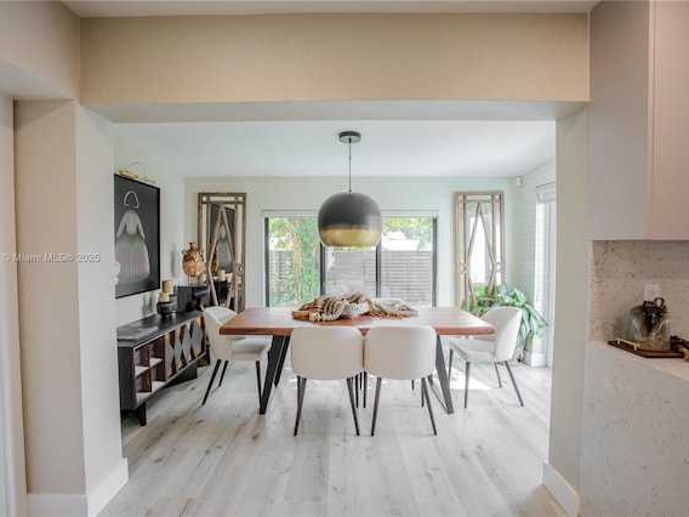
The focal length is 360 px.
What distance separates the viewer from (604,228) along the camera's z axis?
1614mm

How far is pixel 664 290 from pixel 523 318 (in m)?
2.48

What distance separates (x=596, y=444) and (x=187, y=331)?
3188 millimetres

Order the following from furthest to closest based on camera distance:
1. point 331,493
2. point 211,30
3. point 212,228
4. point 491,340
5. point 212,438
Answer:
point 212,228, point 491,340, point 212,438, point 331,493, point 211,30

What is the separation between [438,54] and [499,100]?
0.35 m

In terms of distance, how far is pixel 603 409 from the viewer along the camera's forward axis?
5.37 feet

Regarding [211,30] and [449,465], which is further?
[449,465]

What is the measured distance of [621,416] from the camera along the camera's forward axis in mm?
1540

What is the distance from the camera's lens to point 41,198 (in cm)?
162

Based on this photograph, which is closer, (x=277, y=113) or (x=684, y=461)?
(x=684, y=461)

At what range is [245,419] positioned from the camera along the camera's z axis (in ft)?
9.17

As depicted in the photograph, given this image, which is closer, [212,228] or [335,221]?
[335,221]

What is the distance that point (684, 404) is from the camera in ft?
4.20

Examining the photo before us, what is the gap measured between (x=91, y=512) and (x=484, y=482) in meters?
2.08

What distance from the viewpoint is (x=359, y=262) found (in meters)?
4.95

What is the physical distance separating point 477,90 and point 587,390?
1495 millimetres

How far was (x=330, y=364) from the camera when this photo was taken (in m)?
2.54

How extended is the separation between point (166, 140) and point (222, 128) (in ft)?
2.33

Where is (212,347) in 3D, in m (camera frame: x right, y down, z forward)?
(-1.12, 0.75, 3.00)

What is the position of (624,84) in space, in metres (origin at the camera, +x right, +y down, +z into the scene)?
(1.14, -0.71, 1.50)

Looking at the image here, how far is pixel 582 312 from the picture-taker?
1.77 meters

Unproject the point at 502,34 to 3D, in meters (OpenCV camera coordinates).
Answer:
(0.72, -1.03, 1.67)

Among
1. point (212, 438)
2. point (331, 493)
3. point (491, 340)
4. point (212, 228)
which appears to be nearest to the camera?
point (331, 493)
